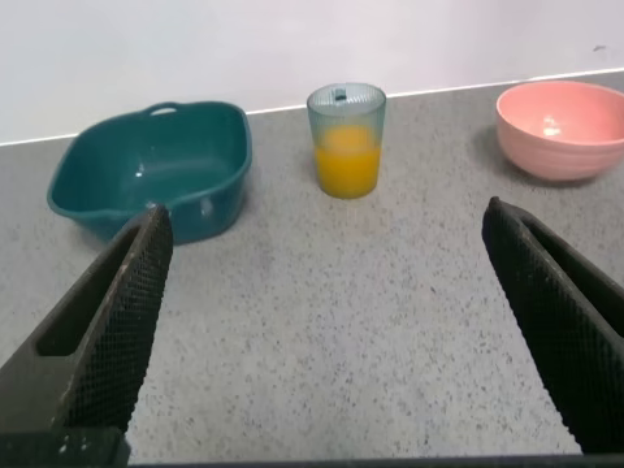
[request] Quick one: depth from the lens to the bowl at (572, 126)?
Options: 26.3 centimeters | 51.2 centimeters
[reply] 51.2 centimeters
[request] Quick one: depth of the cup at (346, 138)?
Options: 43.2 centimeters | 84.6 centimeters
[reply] 43.2 centimeters
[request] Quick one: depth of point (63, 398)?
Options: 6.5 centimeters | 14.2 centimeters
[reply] 6.5 centimeters
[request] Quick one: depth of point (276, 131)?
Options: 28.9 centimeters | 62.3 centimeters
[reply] 62.3 centimeters
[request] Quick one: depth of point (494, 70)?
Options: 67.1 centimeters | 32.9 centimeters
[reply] 67.1 centimeters
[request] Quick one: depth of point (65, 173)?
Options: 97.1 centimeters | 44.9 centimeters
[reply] 44.9 centimeters
